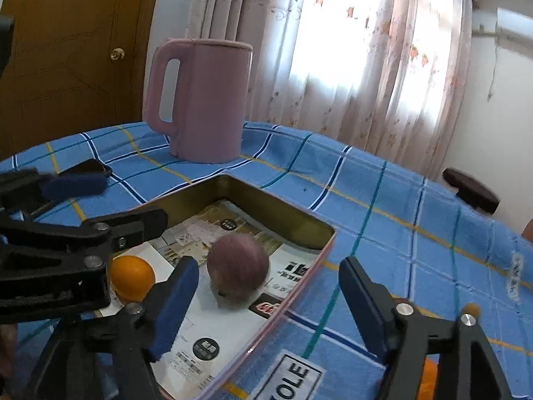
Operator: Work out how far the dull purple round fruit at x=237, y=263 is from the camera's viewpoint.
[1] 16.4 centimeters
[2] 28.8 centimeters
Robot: 1
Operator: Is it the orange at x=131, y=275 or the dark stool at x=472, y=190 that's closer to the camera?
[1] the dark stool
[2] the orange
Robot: 2
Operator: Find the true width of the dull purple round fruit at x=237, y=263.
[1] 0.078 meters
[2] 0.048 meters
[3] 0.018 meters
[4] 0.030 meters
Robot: 2
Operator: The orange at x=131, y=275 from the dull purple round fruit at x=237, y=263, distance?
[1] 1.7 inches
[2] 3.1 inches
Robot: 2
